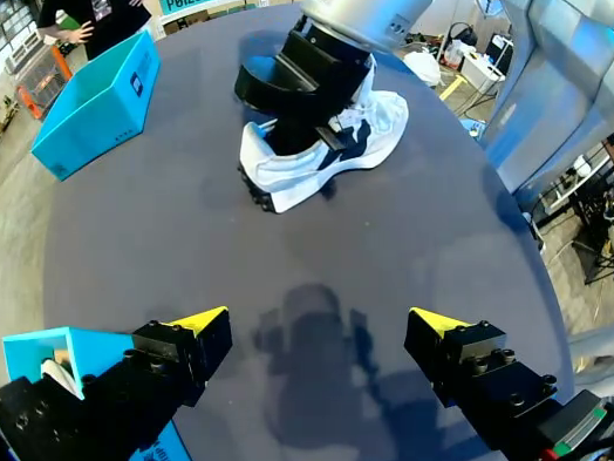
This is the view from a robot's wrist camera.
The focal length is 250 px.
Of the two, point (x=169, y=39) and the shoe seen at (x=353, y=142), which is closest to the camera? the shoe seen at (x=353, y=142)
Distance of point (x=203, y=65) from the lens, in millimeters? 509 millimeters
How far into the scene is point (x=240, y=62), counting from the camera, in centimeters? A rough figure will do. 50 centimeters
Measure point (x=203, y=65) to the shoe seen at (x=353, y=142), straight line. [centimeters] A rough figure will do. 51 centimeters
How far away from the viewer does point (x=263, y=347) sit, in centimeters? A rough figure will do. 27 centimeters
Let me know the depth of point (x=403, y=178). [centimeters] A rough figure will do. 35 centimeters
